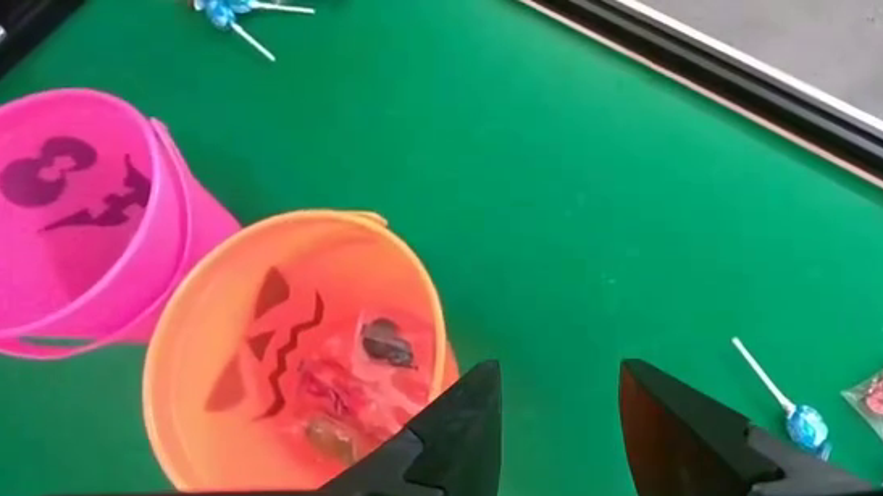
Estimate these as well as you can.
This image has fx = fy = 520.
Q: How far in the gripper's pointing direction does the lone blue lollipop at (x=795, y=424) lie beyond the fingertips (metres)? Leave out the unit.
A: 0.169
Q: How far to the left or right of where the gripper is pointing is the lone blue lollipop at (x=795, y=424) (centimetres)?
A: right by 15.6
